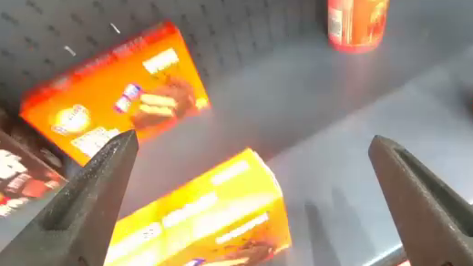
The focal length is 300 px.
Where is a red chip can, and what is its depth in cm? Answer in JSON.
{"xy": [355, 9], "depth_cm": 32.9}
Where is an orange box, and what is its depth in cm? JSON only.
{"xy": [135, 89], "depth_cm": 32.4}
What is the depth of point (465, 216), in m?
0.082
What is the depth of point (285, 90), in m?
0.362
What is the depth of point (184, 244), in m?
0.169
